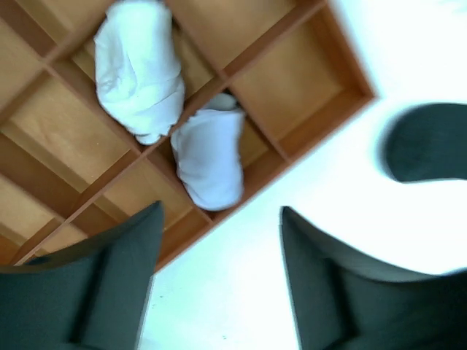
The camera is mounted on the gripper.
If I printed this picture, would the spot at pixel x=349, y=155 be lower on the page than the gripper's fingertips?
no

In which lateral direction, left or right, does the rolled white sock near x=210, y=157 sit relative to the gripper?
left

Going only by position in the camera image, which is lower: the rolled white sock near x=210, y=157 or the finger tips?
the finger tips

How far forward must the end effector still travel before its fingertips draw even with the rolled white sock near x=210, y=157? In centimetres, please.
7.1

